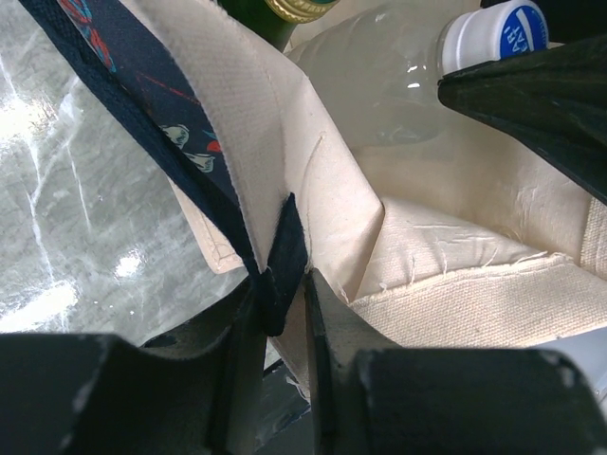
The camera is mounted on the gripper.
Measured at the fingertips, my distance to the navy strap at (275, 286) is 45 millimeters.
